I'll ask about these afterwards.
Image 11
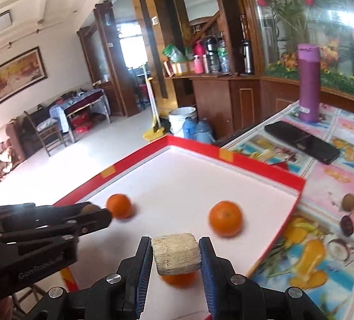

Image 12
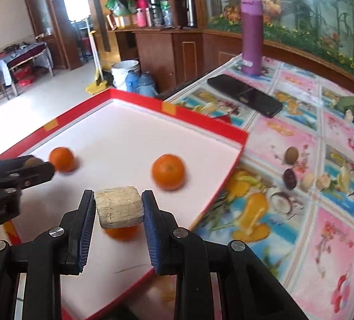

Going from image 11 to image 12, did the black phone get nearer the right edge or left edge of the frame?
left edge
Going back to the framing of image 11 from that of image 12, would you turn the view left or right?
left
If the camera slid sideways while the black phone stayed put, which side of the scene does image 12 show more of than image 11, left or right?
right
